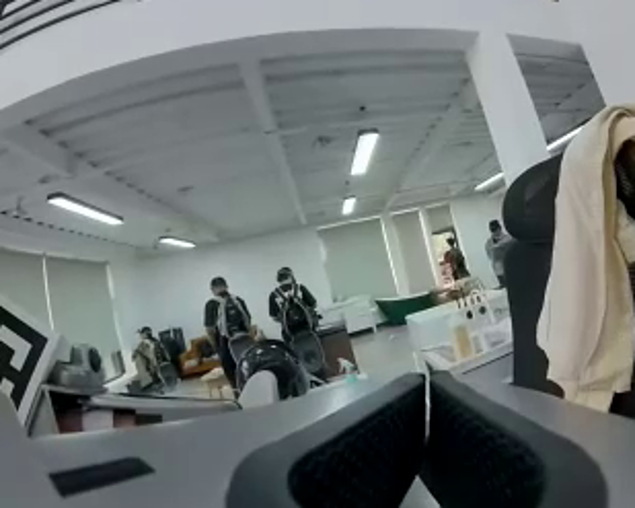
Figure out whether the spot at pixel [588, 58] or the spot at pixel [572, 375] is nearer the camera.
The spot at pixel [572, 375].

Measure the straight-line distance from the spot at pixel [588, 58] to the garment at [601, 245].
About 239.9 centimeters.

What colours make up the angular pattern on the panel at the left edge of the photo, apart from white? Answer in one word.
Black

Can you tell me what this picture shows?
A wide-angle view from a gripper shows a bright white room with several people standing or sitting in the background, tables with various items, and a cream cloth draped over a black chair on the right.

Between the spot at pixel [570, 334] and the garment at [601, 245], which is at greater depth?
The spot at pixel [570, 334].

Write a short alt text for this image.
Gripper-camera view of people in a white workspace with ceiling lights.

